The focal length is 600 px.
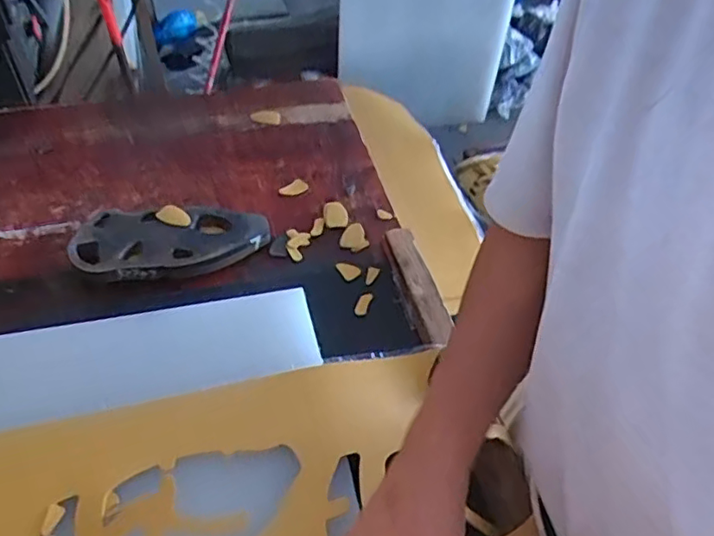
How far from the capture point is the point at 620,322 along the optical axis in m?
0.300

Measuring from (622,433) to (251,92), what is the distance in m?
0.747

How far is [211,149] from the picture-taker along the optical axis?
821mm

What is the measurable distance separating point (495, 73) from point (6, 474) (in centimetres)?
231.9

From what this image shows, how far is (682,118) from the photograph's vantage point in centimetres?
24.5

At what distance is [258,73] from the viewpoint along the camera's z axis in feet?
7.027

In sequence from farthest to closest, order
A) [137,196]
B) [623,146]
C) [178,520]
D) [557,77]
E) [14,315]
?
[137,196] > [14,315] > [178,520] > [557,77] > [623,146]

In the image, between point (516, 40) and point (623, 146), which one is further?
point (516, 40)

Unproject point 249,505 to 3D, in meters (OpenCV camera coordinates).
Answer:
(-0.086, 0.189, 0.476)

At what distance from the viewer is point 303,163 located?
31.54 inches

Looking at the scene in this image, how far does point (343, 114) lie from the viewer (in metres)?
0.879

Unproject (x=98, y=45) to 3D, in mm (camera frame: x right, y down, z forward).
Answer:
(-805, -694, 1867)

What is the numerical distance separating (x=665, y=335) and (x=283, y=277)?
46.4 centimetres

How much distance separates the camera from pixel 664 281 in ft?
0.874

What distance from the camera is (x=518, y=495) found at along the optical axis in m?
0.516

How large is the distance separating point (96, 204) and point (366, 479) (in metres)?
0.486

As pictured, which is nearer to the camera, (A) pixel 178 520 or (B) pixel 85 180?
(A) pixel 178 520

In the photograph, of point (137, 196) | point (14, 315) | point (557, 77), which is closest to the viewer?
point (557, 77)

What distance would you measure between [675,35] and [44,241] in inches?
26.42

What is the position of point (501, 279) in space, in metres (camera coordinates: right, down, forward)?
(0.102, 0.008, 0.423)

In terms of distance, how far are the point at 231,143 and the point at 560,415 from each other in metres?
0.621

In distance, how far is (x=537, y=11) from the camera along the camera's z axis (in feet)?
8.053

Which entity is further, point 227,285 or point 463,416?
point 227,285
